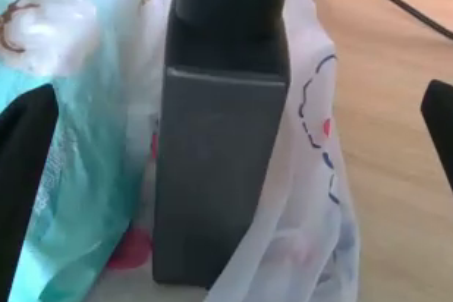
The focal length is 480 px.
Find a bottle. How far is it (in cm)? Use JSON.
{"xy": [219, 147], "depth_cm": 13.3}
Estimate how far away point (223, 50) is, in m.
0.123
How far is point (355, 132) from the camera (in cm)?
27.3
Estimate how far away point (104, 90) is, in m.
0.164
